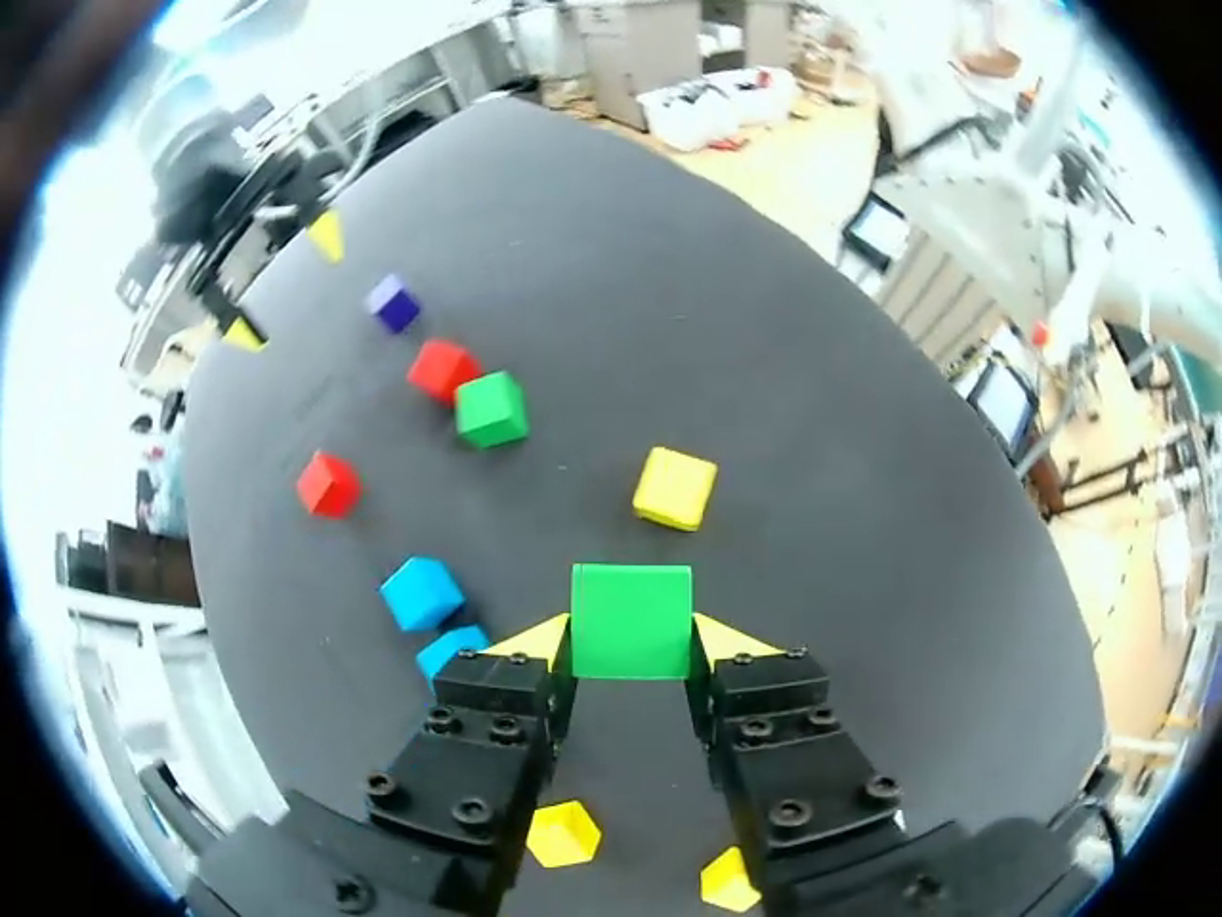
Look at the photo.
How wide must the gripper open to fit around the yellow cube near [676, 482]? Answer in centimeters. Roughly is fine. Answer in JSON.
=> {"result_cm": 3}
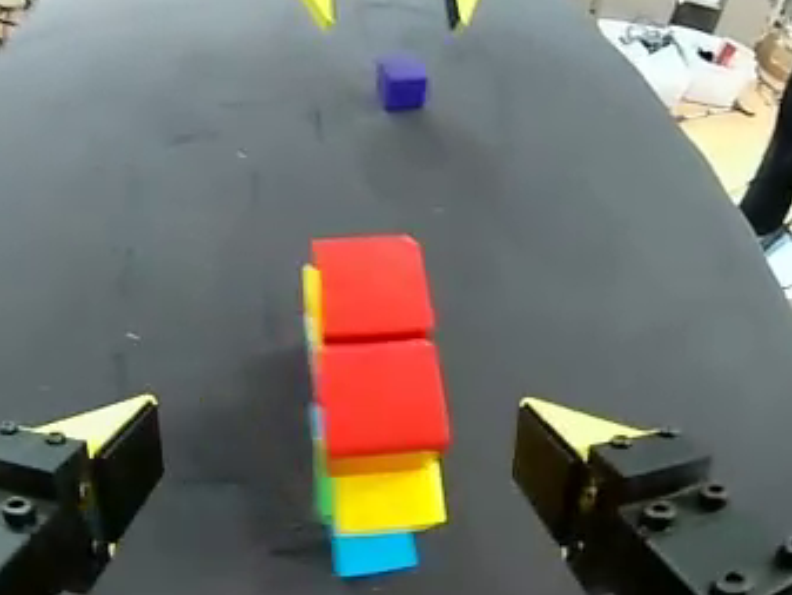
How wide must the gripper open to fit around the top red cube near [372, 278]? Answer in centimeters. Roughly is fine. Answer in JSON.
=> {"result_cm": 3}
